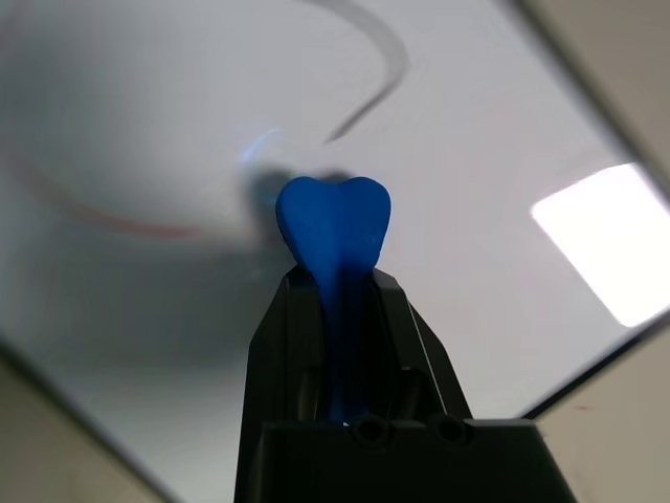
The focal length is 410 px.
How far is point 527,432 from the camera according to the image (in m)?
0.065

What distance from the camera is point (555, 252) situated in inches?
6.68

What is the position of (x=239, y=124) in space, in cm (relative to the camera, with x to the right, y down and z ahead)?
(-3.3, -4.6, 14.9)

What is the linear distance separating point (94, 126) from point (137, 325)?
75mm

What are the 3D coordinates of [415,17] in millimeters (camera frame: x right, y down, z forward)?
(31, -85, 149)

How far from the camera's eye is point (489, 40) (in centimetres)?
15.4

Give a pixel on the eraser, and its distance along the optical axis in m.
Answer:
(332, 223), 0.125 m

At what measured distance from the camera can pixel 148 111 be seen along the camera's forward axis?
0.478 feet

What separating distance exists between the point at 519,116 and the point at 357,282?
9.7cm

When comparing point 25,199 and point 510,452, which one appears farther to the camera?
point 25,199

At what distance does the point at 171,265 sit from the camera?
0.512 ft

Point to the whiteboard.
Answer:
(157, 125)

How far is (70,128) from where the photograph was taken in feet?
0.475

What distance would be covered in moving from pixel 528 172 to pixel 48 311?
19.4 centimetres

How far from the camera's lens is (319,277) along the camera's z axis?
0.119 m

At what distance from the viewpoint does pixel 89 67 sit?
14.1 cm

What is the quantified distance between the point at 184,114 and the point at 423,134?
0.088 metres

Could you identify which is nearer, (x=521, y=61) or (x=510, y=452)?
(x=510, y=452)
